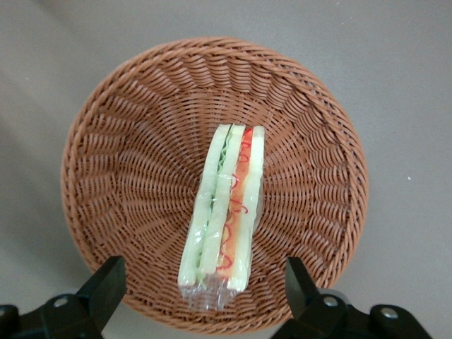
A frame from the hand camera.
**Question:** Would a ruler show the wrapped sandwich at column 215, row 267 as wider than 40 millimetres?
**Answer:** Yes

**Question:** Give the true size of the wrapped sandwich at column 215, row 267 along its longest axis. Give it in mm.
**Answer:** 159

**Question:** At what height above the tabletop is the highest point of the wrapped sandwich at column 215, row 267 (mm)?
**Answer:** 131

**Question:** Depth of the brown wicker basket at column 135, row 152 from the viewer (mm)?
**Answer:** 299

